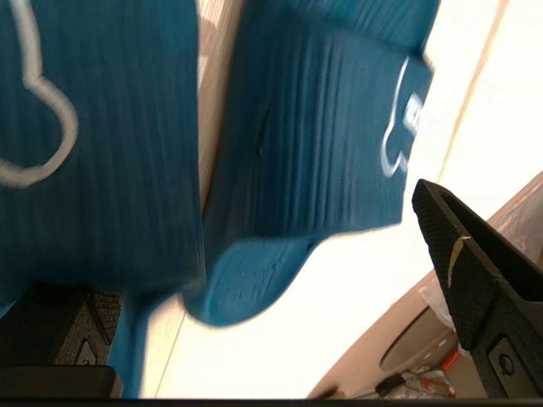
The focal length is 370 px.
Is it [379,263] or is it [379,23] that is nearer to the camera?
[379,23]

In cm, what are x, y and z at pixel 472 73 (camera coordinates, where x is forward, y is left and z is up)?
(24.5, -13.1, 8.5)

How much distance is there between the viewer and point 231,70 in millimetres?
143

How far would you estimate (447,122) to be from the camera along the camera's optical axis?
0.265 m

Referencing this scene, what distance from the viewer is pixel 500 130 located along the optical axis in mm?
331

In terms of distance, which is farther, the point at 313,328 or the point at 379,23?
the point at 313,328

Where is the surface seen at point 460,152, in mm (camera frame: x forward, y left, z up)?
(308, -155, 42)

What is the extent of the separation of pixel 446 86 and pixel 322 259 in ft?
0.479

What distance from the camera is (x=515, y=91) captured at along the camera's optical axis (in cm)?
29.9

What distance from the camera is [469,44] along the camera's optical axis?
0.222 metres

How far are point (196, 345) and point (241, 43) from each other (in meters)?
0.206

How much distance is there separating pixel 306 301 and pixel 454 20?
22.9 cm

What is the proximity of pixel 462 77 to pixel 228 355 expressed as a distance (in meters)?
0.266

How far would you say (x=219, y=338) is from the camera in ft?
0.885

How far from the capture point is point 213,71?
14.0cm

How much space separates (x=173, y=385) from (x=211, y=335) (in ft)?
0.192

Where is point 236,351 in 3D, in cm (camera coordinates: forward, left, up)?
(30.1, 2.9, -12.3)

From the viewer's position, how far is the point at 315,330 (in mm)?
381

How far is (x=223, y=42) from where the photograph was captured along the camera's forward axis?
0.136 metres

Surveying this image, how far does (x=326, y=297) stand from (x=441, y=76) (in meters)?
0.207
